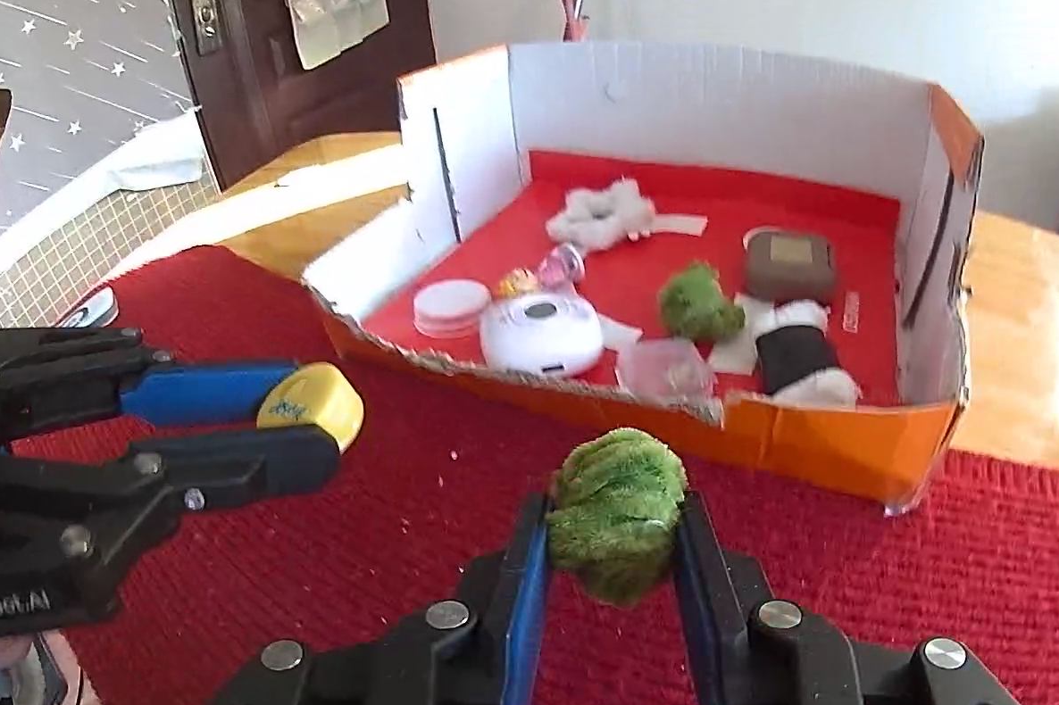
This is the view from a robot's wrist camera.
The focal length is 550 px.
teleop here, will the fuzzy green plush ball fit between the pads at 50 mm open? True or false? True
Work out how long the fuzzy green plush ball is. ~38 mm
Depth reading at the fuzzy green plush ball? ~105 mm
